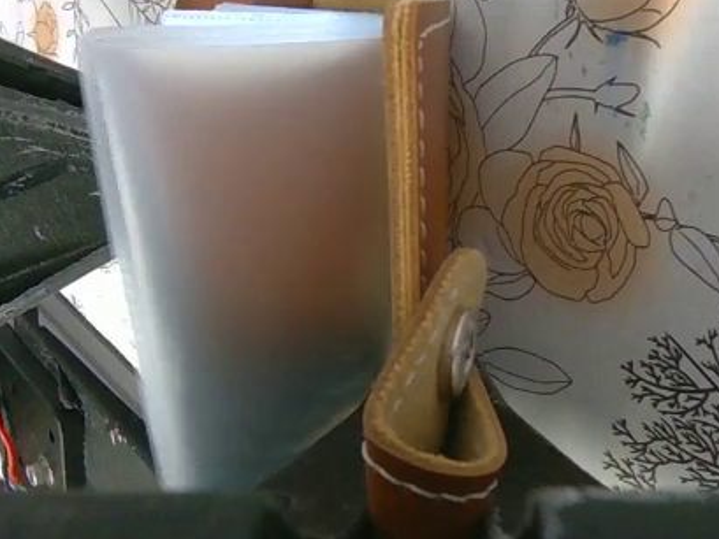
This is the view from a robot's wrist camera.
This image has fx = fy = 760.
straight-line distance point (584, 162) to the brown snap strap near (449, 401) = 47 mm.
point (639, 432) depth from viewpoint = 124 mm.
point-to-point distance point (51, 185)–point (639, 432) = 125 mm.
